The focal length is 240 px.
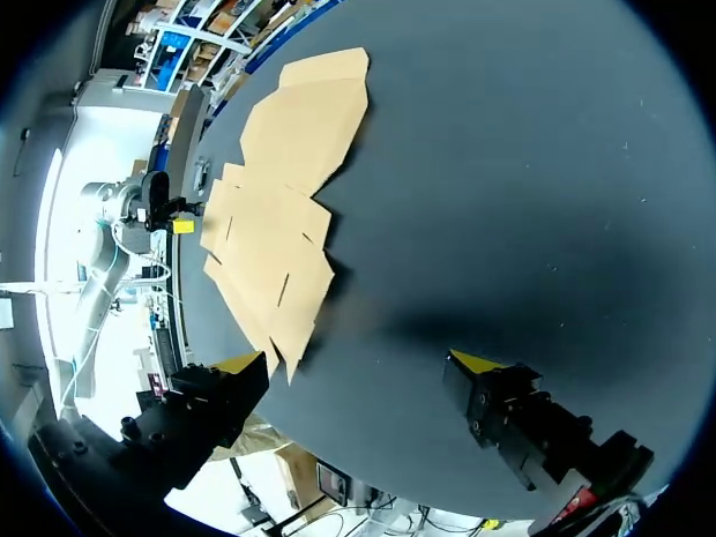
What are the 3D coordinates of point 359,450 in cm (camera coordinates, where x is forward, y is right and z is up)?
(19.8, 0.2, -18.6)

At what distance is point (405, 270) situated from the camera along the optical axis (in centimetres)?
17.3

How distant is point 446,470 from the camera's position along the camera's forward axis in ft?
0.465

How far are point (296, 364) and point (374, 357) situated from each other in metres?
0.108

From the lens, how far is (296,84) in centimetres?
26.3

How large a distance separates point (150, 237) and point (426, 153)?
2.987 metres

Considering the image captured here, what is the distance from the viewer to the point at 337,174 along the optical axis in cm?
21.4

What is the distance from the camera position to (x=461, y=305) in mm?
147

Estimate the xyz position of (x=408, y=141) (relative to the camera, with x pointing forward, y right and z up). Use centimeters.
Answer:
(16.9, 3.9, 9.9)

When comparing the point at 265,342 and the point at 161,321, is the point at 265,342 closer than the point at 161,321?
Yes

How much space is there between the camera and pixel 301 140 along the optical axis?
24.8 centimetres

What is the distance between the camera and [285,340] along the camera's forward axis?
10.40 inches

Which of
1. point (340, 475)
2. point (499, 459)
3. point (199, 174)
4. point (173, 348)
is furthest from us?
point (173, 348)

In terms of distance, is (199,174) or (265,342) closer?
(265,342)

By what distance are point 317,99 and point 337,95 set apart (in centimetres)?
3.6

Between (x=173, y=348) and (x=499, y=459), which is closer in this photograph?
(x=499, y=459)

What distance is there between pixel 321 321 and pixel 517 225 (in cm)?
18.3

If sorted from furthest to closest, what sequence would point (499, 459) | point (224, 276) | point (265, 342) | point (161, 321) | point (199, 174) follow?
point (161, 321) > point (199, 174) > point (224, 276) > point (265, 342) > point (499, 459)

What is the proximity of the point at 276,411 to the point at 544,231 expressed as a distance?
0.365m

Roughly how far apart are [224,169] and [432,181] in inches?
16.67

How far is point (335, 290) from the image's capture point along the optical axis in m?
0.215

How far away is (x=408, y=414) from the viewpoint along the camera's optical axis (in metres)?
0.168

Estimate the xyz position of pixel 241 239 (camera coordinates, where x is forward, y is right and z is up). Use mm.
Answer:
(333, -173, 44)
